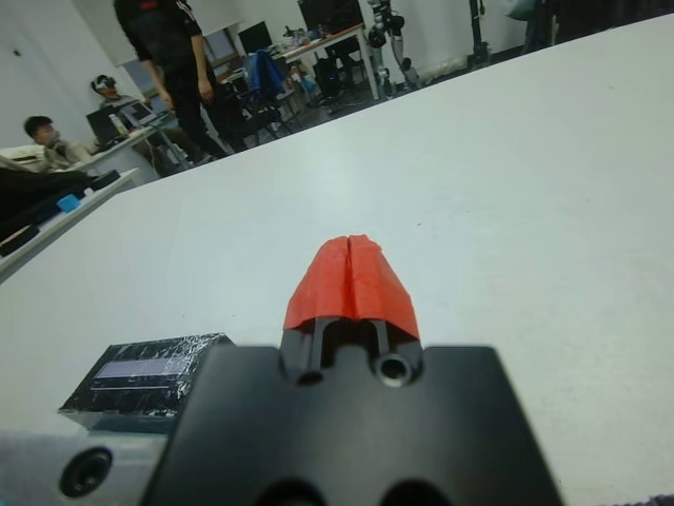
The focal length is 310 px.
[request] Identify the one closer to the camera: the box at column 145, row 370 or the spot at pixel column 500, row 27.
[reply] The box at column 145, row 370 sits closer.
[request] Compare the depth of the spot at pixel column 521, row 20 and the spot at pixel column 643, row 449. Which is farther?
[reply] My answer is the spot at pixel column 521, row 20.
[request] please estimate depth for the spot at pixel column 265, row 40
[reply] Maybe 373.1 cm.
